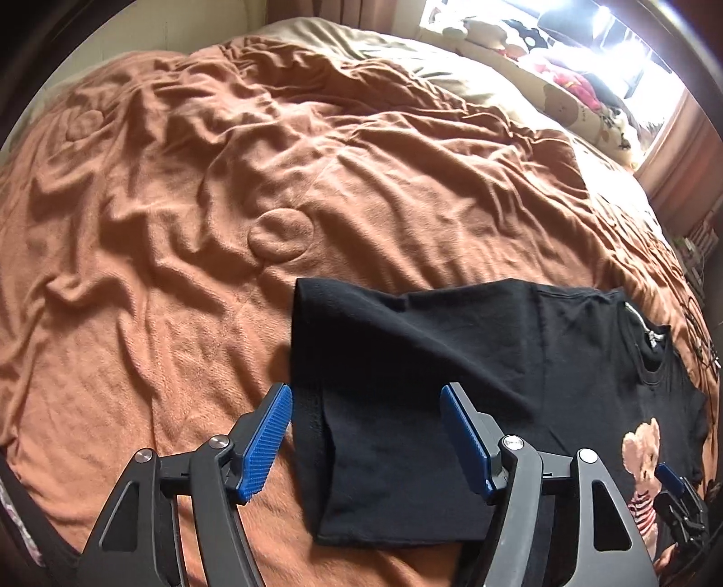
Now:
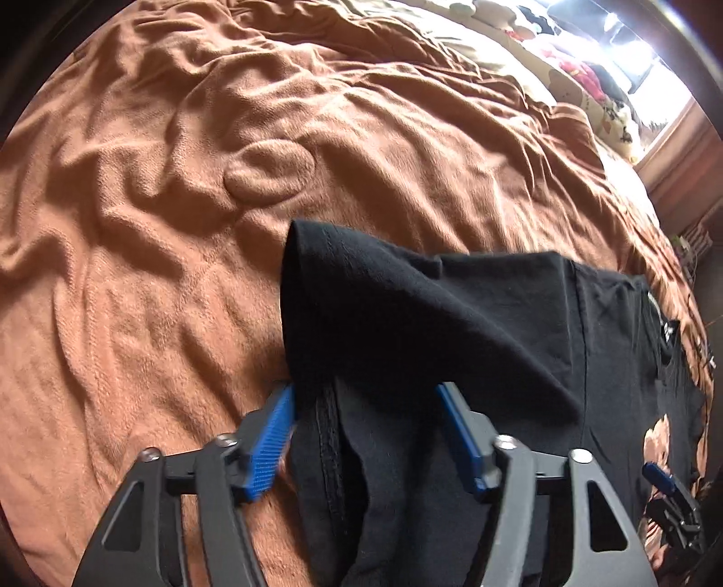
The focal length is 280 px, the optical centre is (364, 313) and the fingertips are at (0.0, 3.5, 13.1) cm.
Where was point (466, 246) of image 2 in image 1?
[429, 284]
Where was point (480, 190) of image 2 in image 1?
[444, 236]
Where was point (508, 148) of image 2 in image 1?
[477, 190]
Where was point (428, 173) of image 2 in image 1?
[400, 227]
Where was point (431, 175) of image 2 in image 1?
[402, 228]
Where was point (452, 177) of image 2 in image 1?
[420, 227]
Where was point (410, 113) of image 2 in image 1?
[390, 170]
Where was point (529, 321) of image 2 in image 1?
[480, 339]
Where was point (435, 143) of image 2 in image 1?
[408, 199]
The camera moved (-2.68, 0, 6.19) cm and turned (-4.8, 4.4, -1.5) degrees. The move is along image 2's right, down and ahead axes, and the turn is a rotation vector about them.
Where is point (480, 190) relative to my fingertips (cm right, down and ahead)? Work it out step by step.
Same point in image 1: (444, 236)
Lens distortion: too large to triangulate
Depth by eye ≈ 17.7 cm
Right of the camera ≈ 8.4 cm
Down from the camera ≈ -9.0 cm
From the fingertips = (right, down, depth) - fingertips = (8.4, -9.0, 17.7) - (0.0, 3.5, 13.1) = (8.4, -12.5, 4.6) cm
Between the fingers? no
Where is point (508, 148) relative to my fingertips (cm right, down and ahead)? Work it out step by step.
Same point in image 1: (477, 190)
Lens distortion: too large to triangulate
Depth by eye ≈ 20.1 cm
Right of the camera ≈ 13.4 cm
Down from the camera ≈ -15.4 cm
From the fingertips = (right, down, depth) - fingertips = (13.4, -15.4, 20.1) - (0.0, 3.5, 13.1) = (13.4, -18.9, 7.0) cm
Between the fingers? no
